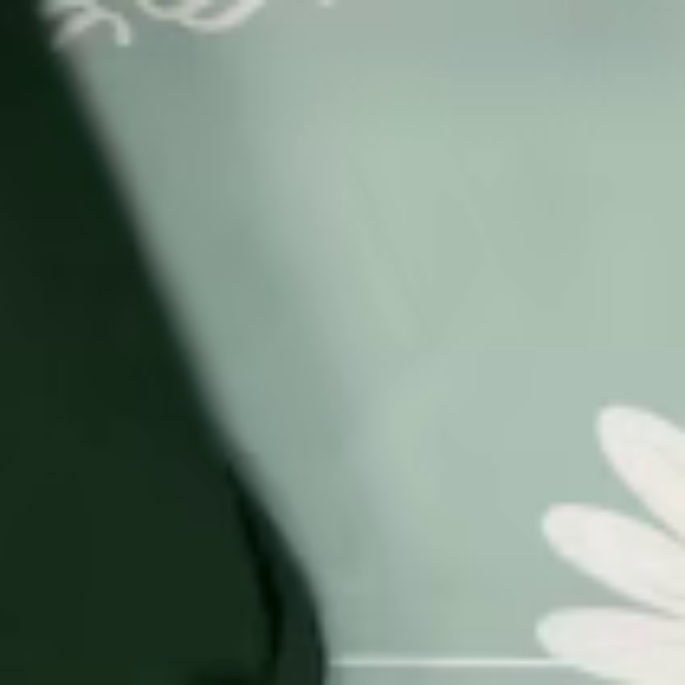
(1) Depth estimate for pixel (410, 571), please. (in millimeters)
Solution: 259
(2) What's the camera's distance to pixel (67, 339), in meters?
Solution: 0.265
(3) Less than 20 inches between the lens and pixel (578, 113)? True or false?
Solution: True.
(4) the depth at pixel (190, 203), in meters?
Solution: 0.248
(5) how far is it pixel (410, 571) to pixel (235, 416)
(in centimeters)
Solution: 4.1
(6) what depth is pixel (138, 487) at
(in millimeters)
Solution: 270
